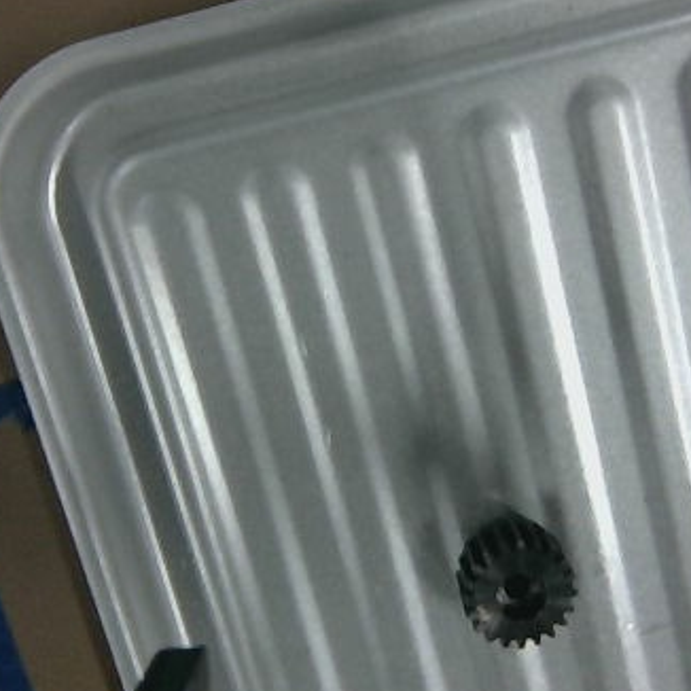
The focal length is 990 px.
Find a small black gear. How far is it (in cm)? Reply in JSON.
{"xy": [516, 575], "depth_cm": 18.3}
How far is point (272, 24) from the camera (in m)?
0.168
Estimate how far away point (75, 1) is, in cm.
17.2
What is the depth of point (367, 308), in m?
0.182
